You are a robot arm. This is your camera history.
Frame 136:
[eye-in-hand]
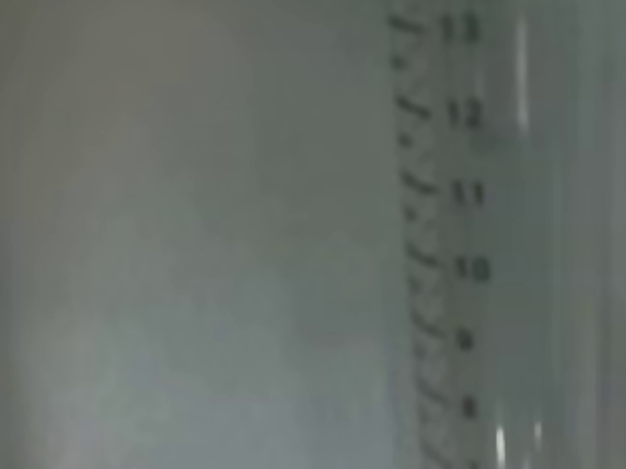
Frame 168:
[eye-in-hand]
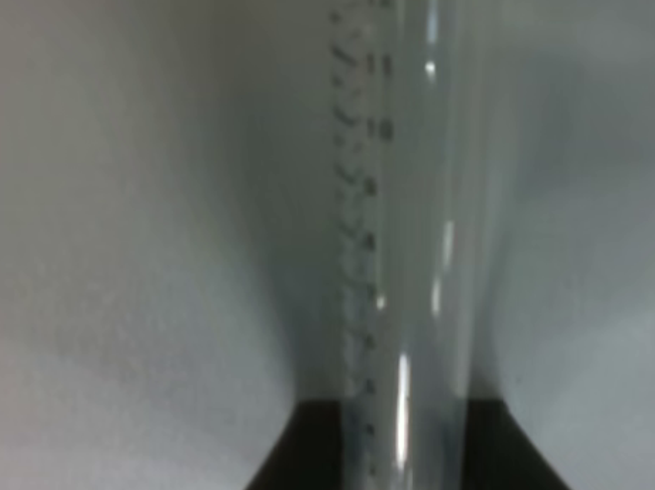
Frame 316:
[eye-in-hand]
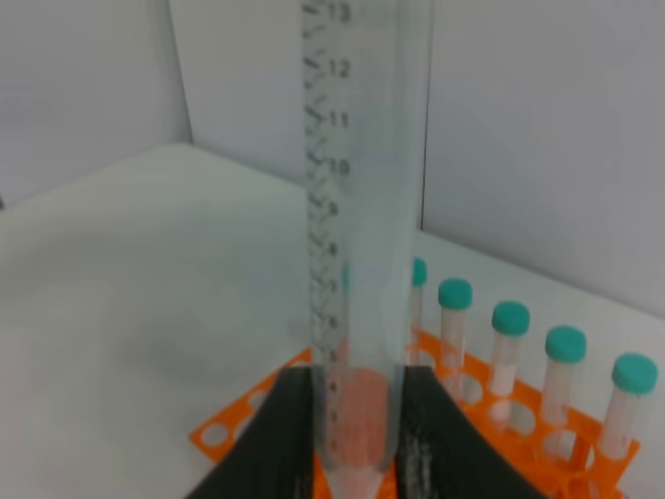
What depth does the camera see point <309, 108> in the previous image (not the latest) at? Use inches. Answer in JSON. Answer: {"result_in": 3.9}
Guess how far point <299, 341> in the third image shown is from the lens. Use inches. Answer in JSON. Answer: {"result_in": 21.1}
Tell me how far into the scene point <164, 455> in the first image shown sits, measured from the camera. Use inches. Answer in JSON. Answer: {"result_in": 5.2}
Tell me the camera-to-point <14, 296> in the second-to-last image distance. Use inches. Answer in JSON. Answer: {"result_in": 4.3}
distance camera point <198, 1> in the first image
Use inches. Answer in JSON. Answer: {"result_in": 4.6}
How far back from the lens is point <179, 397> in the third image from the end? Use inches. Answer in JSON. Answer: {"result_in": 5.1}
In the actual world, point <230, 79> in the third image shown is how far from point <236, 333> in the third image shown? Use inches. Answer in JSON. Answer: {"result_in": 14.7}
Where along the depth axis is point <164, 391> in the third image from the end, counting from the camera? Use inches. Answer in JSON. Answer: {"result_in": 5.1}
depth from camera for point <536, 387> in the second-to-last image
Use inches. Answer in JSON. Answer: {"result_in": 4.4}
